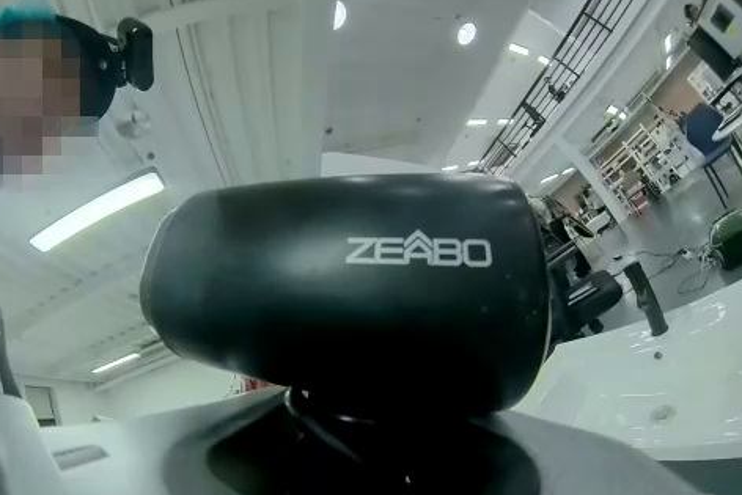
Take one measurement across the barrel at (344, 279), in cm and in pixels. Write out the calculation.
Physical span ≈ 7.5 cm
Edge pixels: (339, 393), (350, 177)
Span in the image = √((350 - 339)² + (393 - 177)²) = 216 px
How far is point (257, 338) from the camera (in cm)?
7.3
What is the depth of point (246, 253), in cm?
7.5
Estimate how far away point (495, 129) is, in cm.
504.5
